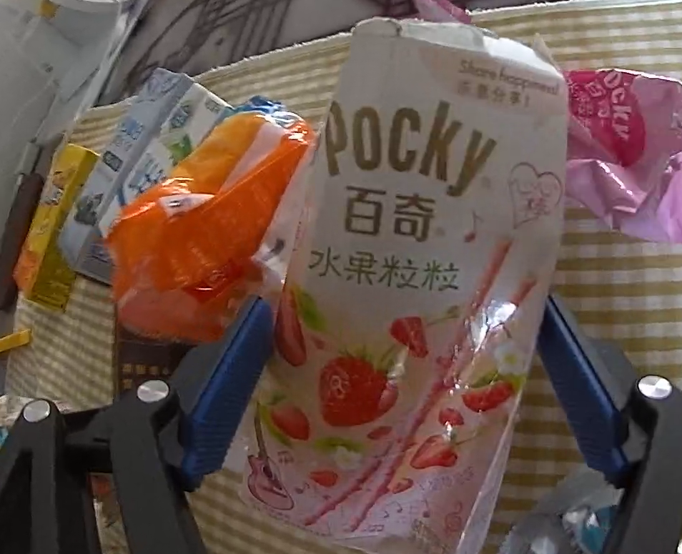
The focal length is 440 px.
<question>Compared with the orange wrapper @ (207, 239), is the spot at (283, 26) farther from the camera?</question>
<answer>yes</answer>
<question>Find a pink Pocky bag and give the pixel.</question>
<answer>(636, 146)</answer>
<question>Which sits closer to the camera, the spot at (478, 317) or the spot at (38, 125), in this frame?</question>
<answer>the spot at (478, 317)</answer>
